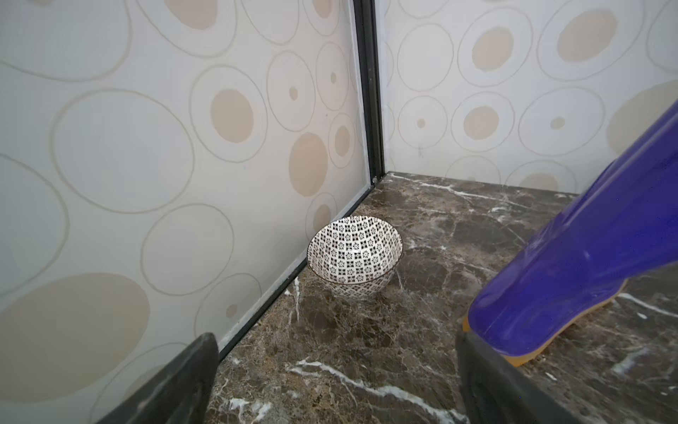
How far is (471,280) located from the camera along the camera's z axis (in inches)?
11.53

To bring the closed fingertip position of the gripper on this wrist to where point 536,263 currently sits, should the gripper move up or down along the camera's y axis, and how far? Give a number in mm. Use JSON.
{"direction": "up", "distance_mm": 19}

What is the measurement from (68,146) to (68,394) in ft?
0.669

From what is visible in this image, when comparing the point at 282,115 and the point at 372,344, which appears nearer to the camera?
the point at 372,344

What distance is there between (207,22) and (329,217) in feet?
1.135

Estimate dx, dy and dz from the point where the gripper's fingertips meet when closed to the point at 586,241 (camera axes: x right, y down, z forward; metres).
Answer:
(0.126, -0.036, 0.023)

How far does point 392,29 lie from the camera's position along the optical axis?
0.453 meters

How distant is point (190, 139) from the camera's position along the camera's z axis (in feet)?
0.844

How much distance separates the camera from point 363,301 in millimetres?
296

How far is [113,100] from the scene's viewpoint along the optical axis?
20.1 centimetres

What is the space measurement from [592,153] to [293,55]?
0.500 m

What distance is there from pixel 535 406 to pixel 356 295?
0.208 metres

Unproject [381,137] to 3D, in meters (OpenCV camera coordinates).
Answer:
(0.109, -0.165, 0.567)

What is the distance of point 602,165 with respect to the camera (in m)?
0.387

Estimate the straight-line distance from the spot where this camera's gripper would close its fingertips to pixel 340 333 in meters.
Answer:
0.191

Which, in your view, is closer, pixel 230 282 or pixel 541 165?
pixel 230 282

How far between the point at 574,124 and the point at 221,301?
0.598 m

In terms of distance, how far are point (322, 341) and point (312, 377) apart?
35 mm

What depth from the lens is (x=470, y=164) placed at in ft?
1.623

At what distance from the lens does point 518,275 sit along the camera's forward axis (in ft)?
0.551

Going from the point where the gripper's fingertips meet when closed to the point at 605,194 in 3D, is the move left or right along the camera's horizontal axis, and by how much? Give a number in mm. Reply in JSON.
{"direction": "right", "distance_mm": 130}

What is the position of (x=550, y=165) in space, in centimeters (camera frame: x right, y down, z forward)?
(38.5, -7.7, 42.3)

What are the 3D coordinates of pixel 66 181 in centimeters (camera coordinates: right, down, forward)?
(-21.4, -2.2, 18.8)

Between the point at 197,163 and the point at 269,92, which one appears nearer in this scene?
the point at 197,163

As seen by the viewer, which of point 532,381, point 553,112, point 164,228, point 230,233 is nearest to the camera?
point 532,381

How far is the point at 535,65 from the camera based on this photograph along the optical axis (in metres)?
0.374

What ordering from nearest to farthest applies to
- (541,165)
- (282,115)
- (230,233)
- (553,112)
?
(230,233), (282,115), (553,112), (541,165)
